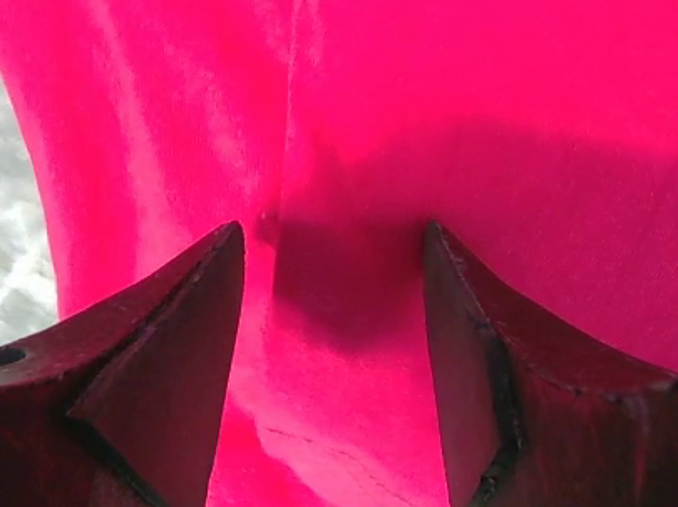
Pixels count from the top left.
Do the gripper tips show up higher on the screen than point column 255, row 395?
yep
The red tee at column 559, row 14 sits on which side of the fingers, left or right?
right
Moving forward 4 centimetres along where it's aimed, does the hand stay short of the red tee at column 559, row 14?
nope
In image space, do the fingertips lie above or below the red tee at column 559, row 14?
below
